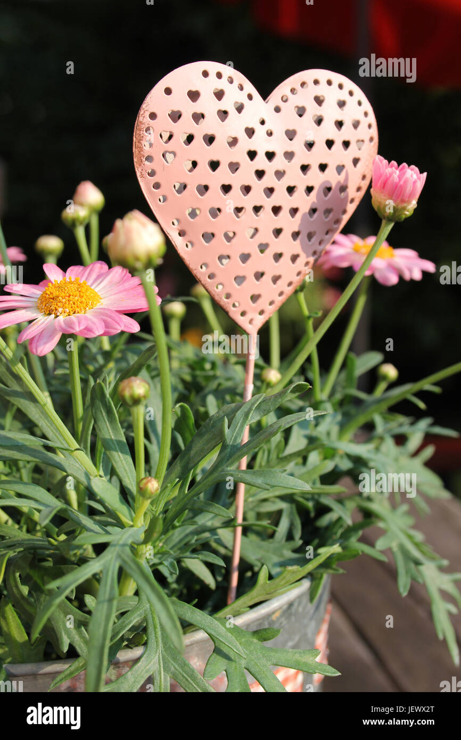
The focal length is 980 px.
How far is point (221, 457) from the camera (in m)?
0.316
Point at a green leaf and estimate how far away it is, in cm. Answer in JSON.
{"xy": [216, 430], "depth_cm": 31.4}
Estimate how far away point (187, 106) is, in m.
0.310
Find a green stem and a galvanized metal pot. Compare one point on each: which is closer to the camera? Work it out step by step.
Green stem: pixel (163, 377), depth ≈ 28.3 cm
Galvanized metal pot: pixel (200, 646), depth ≈ 31.7 cm
Comparison: 28.3 < 31.7
Answer: green stem
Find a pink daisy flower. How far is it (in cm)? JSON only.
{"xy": [381, 262], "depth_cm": 40.0}
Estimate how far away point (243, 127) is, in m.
0.320
